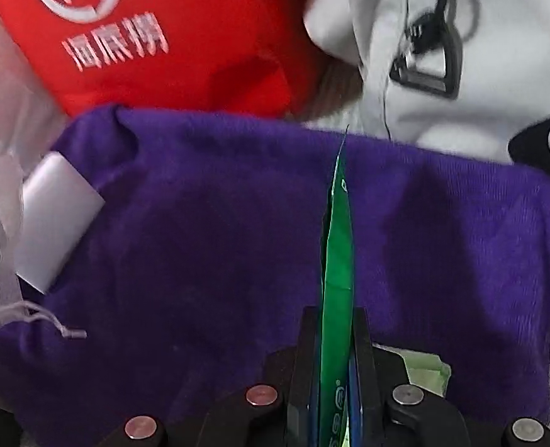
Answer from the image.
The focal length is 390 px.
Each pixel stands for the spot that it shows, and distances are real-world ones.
Length of the straight line joining the point at (x=316, y=220) and the point at (x=510, y=164)? Round it. -> 11 cm
Along the viewing direction, how far away is the point at (x=223, y=21)? Round it. -> 20 cm
The point at (x=97, y=339) — depth? Round it. -> 20 cm
Distance of the point at (x=510, y=164) from the lens? Round it. -> 16 cm
Is the point at (x=466, y=64) nearer to the camera than the point at (x=316, y=220), or the other way round? -> the point at (x=466, y=64)
Need depth of the point at (x=455, y=354) from the camera. Round it. -> 14 cm
